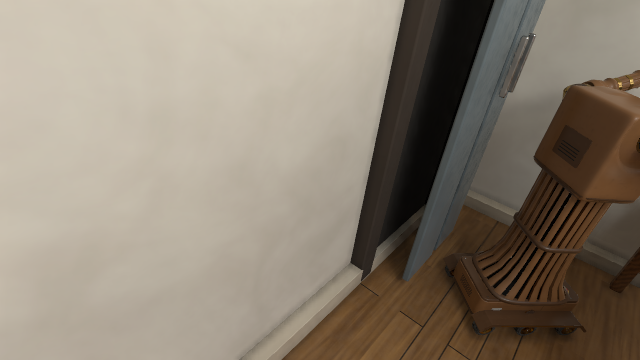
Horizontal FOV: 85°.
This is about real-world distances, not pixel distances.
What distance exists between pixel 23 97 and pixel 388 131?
1165mm

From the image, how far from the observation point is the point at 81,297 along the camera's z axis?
2.412 feet

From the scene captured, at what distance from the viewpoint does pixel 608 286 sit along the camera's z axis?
82.22 inches

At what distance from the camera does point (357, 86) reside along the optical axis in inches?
47.34

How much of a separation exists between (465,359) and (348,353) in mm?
542

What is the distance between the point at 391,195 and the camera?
5.964ft

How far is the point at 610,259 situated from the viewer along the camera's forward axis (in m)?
2.159

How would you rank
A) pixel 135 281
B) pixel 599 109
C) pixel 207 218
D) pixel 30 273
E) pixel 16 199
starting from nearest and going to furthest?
pixel 16 199 → pixel 30 273 → pixel 135 281 → pixel 207 218 → pixel 599 109

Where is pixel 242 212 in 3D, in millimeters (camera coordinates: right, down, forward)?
(-226, 95, 1019)

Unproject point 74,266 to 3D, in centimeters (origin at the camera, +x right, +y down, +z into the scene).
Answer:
(-48.7, 17.1, 69.4)

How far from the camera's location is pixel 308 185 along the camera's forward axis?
1233 mm

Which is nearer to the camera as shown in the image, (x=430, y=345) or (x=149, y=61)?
(x=149, y=61)

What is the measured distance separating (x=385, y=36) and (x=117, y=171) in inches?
37.01

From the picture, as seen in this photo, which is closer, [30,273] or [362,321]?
[30,273]

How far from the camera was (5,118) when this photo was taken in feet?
1.686

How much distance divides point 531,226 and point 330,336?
104.9 centimetres

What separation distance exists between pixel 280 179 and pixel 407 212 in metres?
1.289

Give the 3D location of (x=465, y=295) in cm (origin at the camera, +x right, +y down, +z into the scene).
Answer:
(74.8, 59.3, 179.9)

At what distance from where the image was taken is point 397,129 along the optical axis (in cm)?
141.6

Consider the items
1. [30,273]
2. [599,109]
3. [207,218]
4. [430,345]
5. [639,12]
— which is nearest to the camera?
[30,273]

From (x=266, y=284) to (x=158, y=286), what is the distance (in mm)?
479

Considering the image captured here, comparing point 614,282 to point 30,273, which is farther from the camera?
point 614,282

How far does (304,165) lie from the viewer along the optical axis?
116.0 cm
